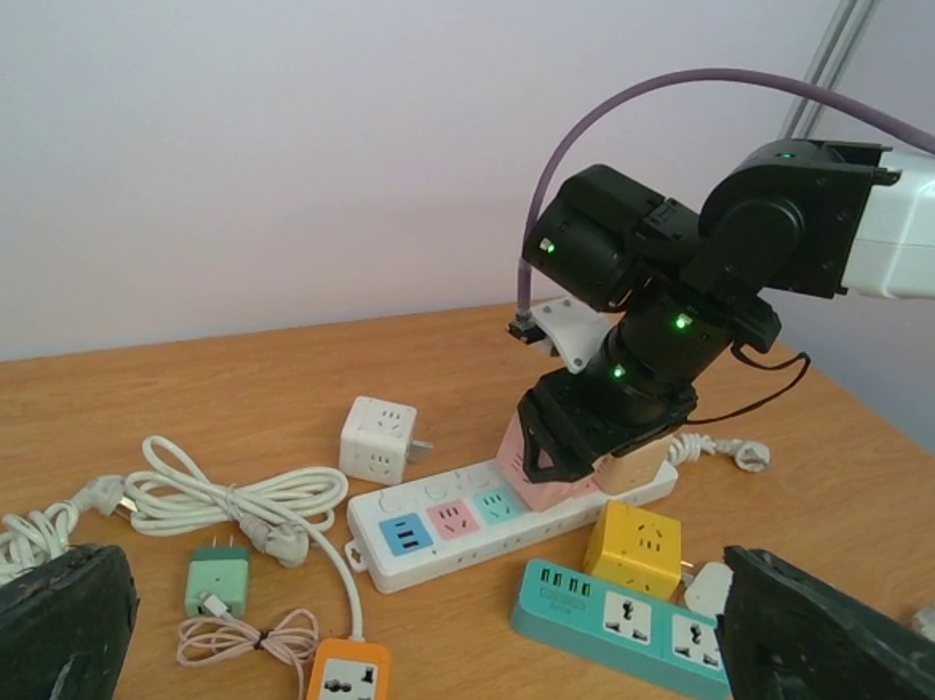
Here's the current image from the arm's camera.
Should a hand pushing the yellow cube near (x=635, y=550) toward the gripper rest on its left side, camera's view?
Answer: no
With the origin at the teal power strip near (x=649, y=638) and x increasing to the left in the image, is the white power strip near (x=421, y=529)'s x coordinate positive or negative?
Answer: positive
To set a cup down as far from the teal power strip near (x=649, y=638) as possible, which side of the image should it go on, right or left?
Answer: left
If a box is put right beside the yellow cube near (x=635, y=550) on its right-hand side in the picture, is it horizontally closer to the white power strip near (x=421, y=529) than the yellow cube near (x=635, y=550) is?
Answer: no
